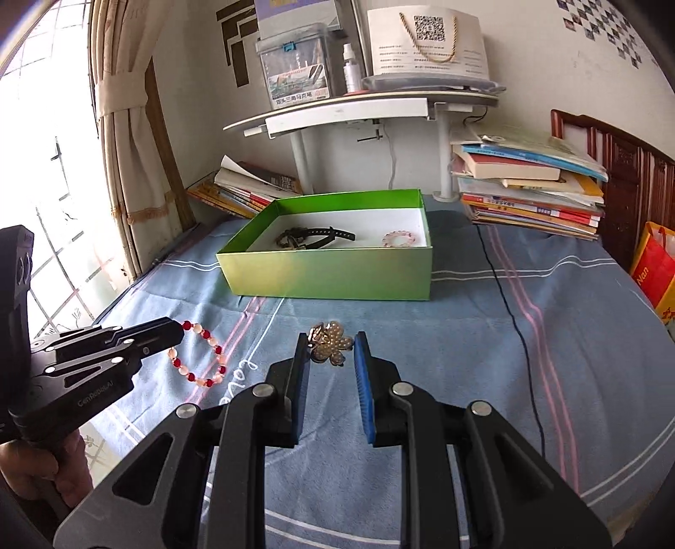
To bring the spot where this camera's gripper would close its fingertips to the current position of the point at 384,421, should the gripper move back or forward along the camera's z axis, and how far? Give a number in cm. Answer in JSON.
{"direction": "back", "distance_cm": 6.5}

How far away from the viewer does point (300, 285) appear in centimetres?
32.5

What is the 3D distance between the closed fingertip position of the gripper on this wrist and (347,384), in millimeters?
116

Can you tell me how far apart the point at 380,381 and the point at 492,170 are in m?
0.40

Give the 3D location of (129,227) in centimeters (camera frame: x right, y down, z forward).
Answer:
(-45.3, -10.4, 43.9)

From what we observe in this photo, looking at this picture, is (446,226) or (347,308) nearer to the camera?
(347,308)

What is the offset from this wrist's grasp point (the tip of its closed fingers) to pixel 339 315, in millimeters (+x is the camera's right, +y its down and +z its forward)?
(5, 11, 173)

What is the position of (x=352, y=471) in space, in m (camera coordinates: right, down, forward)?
(0.014, 0.149, 0.155)

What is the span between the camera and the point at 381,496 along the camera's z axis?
0.13 meters

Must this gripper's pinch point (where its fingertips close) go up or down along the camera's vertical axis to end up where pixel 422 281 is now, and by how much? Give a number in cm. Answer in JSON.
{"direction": "up", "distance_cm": 2.8}

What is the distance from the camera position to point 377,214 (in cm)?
44.9

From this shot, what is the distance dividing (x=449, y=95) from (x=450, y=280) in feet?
0.86

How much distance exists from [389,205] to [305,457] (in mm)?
398

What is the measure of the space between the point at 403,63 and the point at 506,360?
520 mm

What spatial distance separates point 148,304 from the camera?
390mm

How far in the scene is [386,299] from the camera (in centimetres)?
30.8

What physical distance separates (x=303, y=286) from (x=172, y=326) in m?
0.18

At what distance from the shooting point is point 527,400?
163 millimetres

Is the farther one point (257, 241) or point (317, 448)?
point (257, 241)

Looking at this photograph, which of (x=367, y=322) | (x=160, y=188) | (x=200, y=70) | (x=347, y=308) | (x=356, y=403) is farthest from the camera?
(x=200, y=70)

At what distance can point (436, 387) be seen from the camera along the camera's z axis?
0.20 metres

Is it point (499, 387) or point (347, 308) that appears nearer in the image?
point (499, 387)

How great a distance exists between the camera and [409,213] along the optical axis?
0.43 meters

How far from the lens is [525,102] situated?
0.40m

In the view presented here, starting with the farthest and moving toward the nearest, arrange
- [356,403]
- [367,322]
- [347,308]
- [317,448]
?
[347,308] → [367,322] → [356,403] → [317,448]

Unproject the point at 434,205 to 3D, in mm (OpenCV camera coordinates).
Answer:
(226, -155, 538)

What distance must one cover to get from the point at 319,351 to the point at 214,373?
19.1 cm
